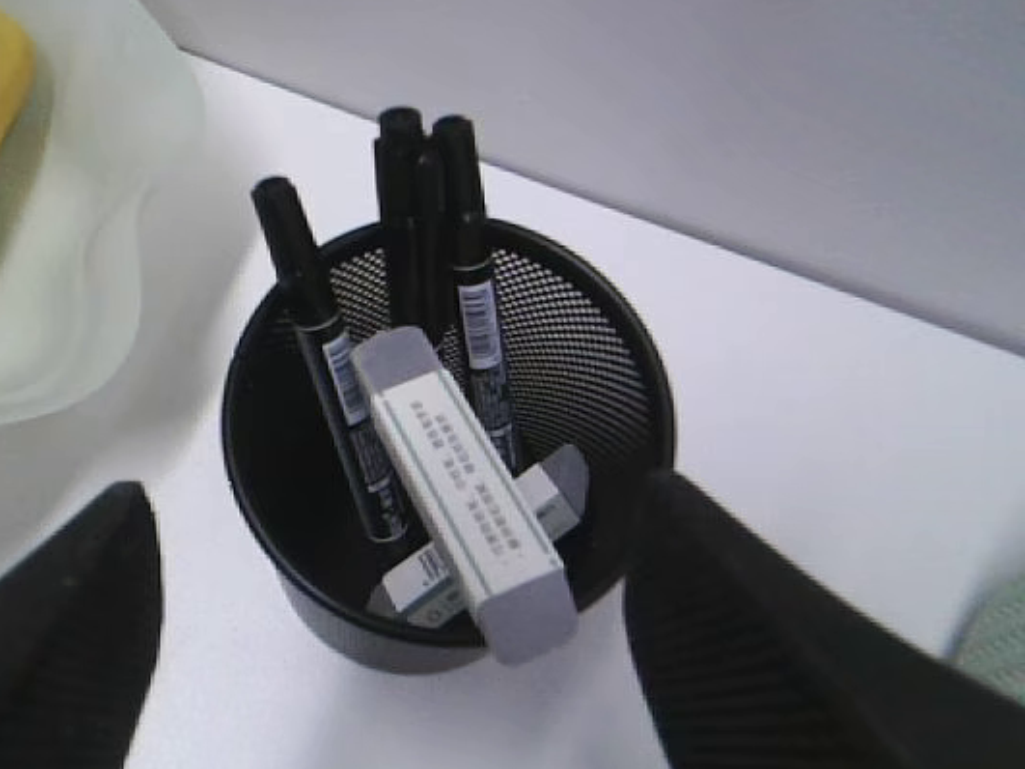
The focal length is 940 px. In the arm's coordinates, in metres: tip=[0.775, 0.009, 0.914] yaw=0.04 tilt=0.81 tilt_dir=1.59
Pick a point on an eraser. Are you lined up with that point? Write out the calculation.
Eraser: at (491, 540)
Going straight down, the gripper lands at: (386, 622)
Error right in the image ≈ 0.016 m
Error up in the image ≈ 0.007 m
Image right, in the arm's axes = (cos(yaw), sin(yaw)) = (cos(0.04), sin(0.04)) = (0.999, 0.040)
Image up, in the arm's axes = (-sin(yaw), cos(yaw)) = (-0.040, 0.999)
Move = error right × image right + error up × image up = 0.016 × (0.999, 0.040) + 0.007 × (-0.040, 0.999) = (0.016, 0.008) m
Target = tip + move = (0.775, 0.009) + (0.016, 0.008) = (0.791, 0.017) m
Distance to move = √(0.016² + 0.008²) = 0.018 m
Lined up (within 0.02 m)? 0.018 < 0.02, so yes
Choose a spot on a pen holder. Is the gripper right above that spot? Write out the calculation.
Pen holder: at (589, 385)
Going straight down, the gripper lands at: (386, 622)
Error right in the image ≈ 0.043 m
Error up in the image ≈ 0.045 m
Image right, in the arm's axes = (cos(yaw), sin(yaw)) = (cos(0.04), sin(0.04)) = (0.999, 0.040)
Image up, in the arm's axes = (-sin(yaw), cos(yaw)) = (-0.040, 0.999)
Move = error right × image right + error up × image up = 0.043 × (0.999, 0.040) + 0.045 × (-0.040, 0.999) = (0.041, 0.047) m
Target = tip + move = (0.775, 0.009) + (0.041, 0.047) = (0.816, 0.056) m
Distance to move = √(0.041² + 0.047²) = 0.062 m
Lined up (within 0.02 m)? 0.062 ≥ 0.02, so no
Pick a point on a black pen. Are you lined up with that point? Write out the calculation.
Black pen: at (323, 337)
Going straight down, the gripper lands at: (386, 622)
Error right in the image ≈ -0.013 m
Error up in the image ≈ 0.047 m
Image right, in the arm's axes = (cos(yaw), sin(yaw)) = (cos(0.04), sin(0.04)) = (0.999, 0.040)
Image up, in the arm's axes = (-sin(yaw), cos(yaw)) = (-0.040, 0.999)
Move = error right × image right + error up × image up = -0.013 × (0.999, 0.040) + 0.047 × (-0.040, 0.999) = (-0.015, 0.046) m
Target = tip + move = (0.775, 0.009) + (-0.015, 0.046) = (0.760, 0.055) m
Distance to move = √((-0.015)² + 0.046²) = 0.048 m
Lined up (within 0.02 m)? 0.048 ≥ 0.02, so no
